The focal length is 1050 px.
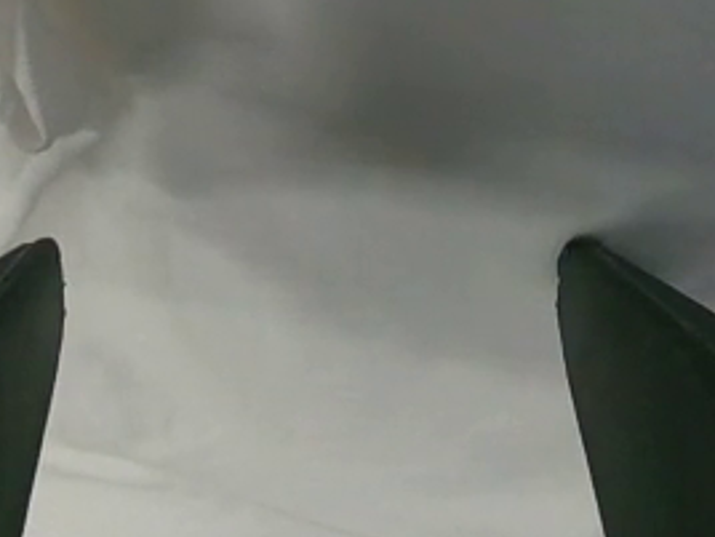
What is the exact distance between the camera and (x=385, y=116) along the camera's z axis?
0.140 m

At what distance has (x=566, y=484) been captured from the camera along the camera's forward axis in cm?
20.2

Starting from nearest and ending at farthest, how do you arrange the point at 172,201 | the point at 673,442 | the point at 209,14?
the point at 673,442, the point at 209,14, the point at 172,201

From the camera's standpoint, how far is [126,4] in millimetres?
135

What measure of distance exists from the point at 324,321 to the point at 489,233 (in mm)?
40

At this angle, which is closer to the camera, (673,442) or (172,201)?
(673,442)

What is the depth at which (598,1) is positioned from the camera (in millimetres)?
118

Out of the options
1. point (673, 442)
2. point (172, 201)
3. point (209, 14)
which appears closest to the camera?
point (673, 442)

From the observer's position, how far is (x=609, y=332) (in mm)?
129

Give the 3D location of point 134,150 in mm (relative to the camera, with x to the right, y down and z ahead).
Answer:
(-34, -18, 157)

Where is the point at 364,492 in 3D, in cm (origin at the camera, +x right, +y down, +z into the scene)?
(0.1, 4.6, 22.6)

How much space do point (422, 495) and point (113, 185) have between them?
0.312ft

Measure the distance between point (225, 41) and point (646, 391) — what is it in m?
0.068

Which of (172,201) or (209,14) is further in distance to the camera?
(172,201)

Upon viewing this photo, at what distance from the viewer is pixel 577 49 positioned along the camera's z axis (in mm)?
124

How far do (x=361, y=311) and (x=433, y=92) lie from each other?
0.169 ft

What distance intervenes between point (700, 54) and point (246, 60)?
57 millimetres

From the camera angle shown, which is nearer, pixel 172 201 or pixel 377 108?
pixel 377 108

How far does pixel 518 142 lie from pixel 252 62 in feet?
0.121

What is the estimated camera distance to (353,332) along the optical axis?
181mm

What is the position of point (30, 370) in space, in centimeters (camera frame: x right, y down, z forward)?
(-4.2, 1.3, 13.4)

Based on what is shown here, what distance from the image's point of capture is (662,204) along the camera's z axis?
0.140 m

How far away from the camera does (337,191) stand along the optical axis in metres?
0.154
